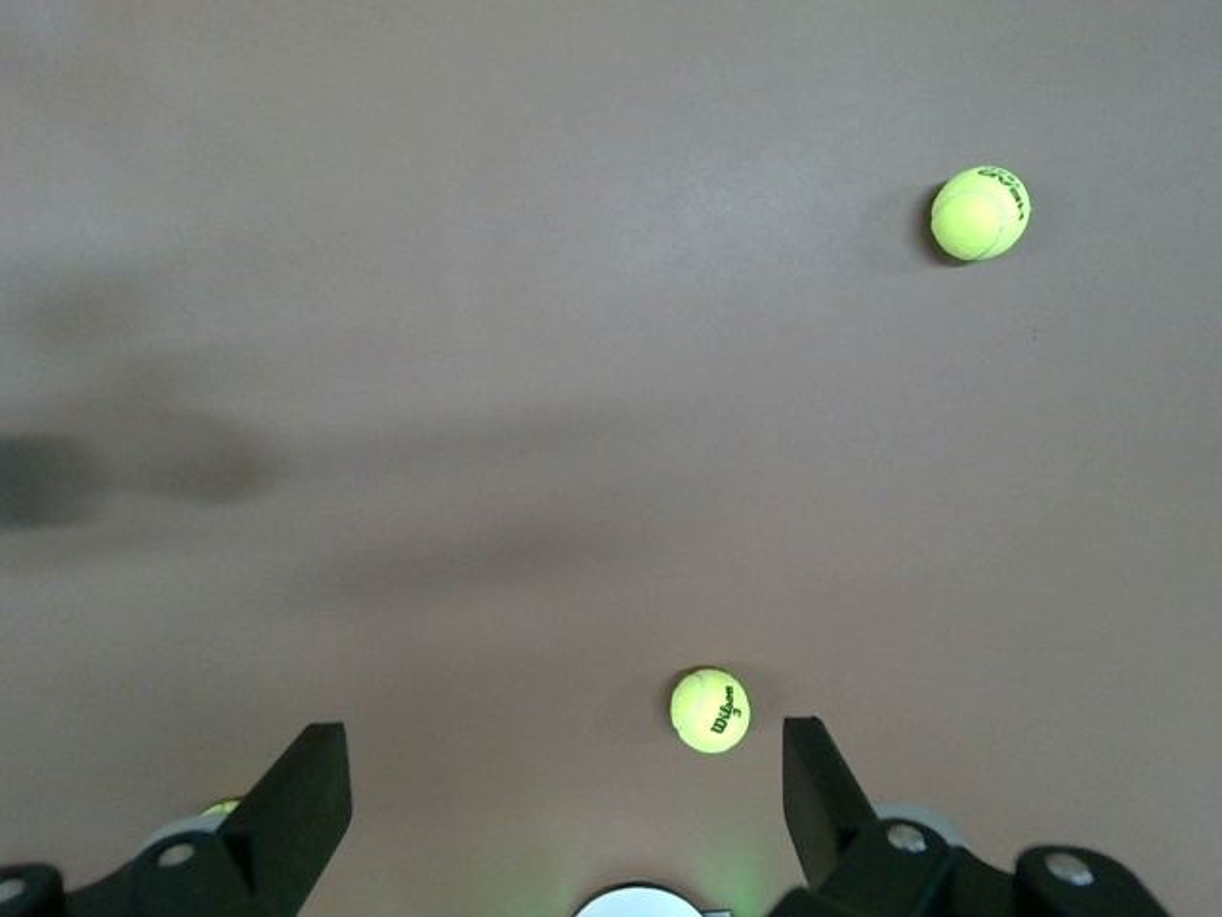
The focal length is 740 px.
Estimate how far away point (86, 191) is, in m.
0.59
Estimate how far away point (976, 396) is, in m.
0.61
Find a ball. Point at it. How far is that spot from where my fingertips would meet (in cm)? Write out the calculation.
Where the fingertips would meet: pixel (567, 730), depth ≈ 16.4 cm
Ball: pixel (982, 209), depth ≈ 52.6 cm
Ahead = object depth - fingertip depth = 52.6 - 16.4 = 36.2 cm
Right of the fingertips ≈ 27.4 cm
Down from the fingertips ≈ -24.1 cm
Straight-line distance = √(ahead² + right² + down²) = √(36.2² + 27.4² + (-24.1)²) = 51.4 cm
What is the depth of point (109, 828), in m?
0.71
